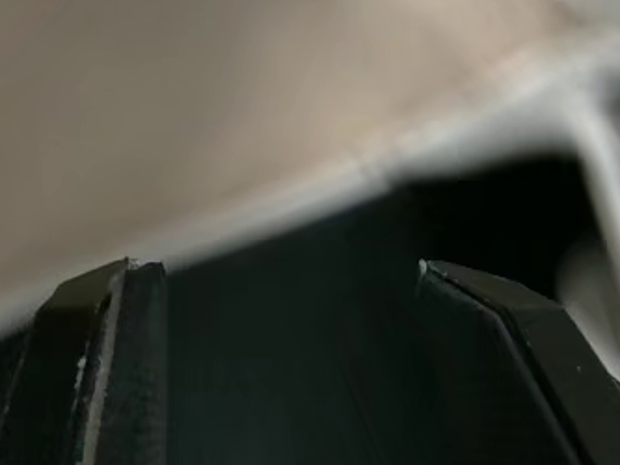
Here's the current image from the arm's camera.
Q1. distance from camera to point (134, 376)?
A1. 0.070 m

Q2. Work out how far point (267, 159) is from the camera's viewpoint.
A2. 0.146 m

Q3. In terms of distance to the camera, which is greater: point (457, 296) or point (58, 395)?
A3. Point (457, 296)

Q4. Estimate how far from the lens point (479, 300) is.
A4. 0.083 m

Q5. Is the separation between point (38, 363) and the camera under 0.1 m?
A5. Yep

